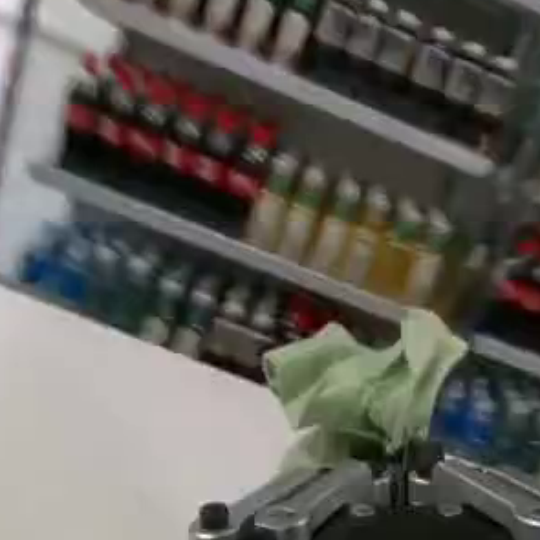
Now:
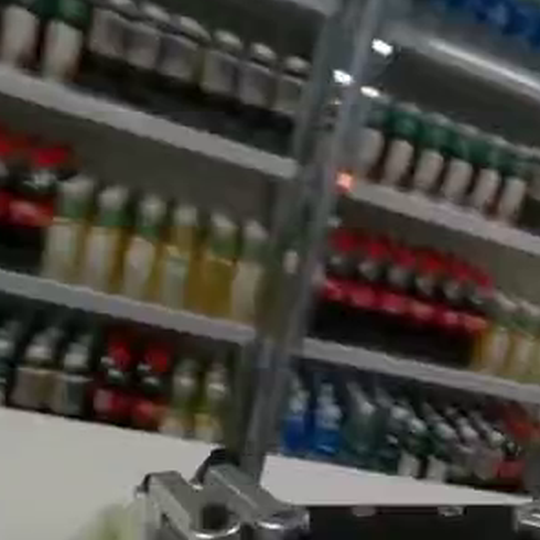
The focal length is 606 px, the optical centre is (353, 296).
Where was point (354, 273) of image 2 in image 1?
[527, 276]
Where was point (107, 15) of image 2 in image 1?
[335, 6]
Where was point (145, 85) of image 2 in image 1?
[359, 73]
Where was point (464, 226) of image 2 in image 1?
out of view
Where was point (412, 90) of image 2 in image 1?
out of view
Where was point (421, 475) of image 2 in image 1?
out of view
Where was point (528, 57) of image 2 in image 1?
out of view
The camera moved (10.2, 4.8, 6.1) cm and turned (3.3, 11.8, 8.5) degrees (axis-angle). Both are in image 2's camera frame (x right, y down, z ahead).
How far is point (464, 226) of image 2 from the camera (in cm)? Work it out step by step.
Same point in image 1: out of view, so can't triangulate
Depth ≈ 140.3 cm
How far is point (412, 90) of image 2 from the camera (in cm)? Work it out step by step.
Same point in image 1: out of view, so can't triangulate
Depth ≈ 152.5 cm
